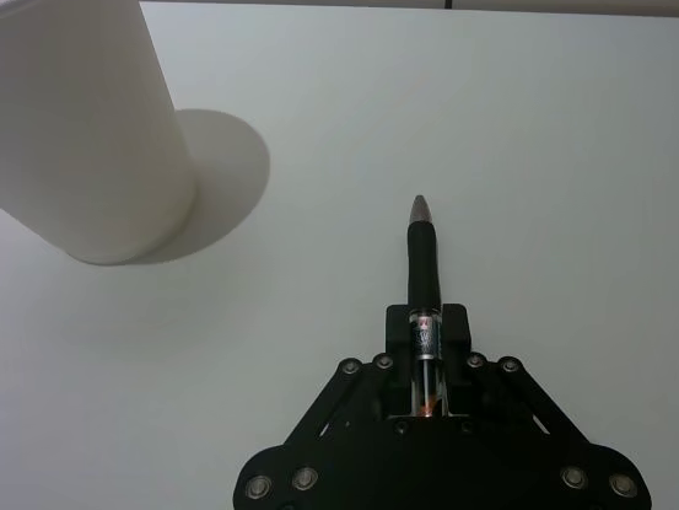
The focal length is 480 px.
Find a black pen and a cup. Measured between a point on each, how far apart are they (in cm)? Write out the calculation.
Black pen: at (421, 236), depth ≈ 19.3 cm
Cup: at (96, 171), depth ≈ 15.6 cm
Offset across the image ≈ 11.1 cm
Depth offset = 19.3 − 15.6 = 3.7 cm
Total distance = √(offset across the image² + depth offset²) = √(11.1² + 3.7²) = 11.7 cm
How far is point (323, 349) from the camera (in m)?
0.177
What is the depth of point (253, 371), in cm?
17.2
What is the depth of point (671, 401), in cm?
16.7
